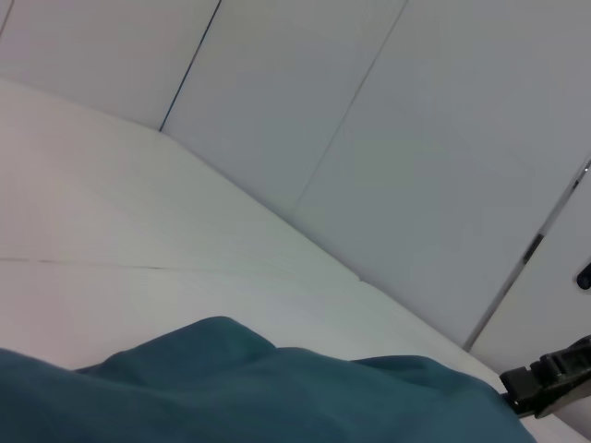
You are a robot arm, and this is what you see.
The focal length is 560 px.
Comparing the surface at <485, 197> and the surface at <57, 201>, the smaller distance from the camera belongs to the surface at <57, 201>.
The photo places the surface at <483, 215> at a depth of 85.4 cm.
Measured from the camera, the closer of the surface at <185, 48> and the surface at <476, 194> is the surface at <476, 194>.
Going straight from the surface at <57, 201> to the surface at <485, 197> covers 60.1 cm.
